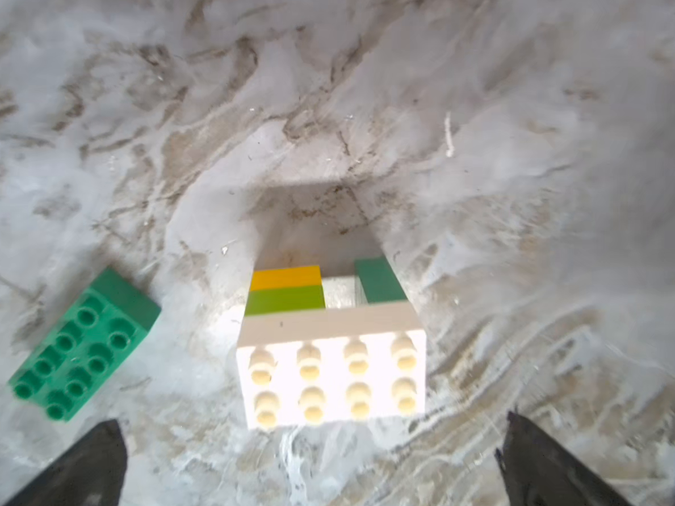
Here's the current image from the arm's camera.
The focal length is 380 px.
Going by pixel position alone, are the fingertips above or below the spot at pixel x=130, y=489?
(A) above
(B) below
A
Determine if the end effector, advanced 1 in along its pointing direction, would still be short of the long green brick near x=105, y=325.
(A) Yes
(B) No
A
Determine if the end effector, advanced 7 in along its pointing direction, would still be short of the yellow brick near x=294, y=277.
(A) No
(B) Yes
A
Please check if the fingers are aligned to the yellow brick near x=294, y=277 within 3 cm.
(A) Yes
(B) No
A
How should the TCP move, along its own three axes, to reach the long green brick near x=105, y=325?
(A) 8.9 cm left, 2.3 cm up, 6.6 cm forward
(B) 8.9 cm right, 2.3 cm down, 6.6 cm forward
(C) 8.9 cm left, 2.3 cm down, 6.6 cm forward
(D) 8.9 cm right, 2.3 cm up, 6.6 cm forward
C
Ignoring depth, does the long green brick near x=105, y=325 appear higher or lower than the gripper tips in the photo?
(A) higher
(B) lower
A
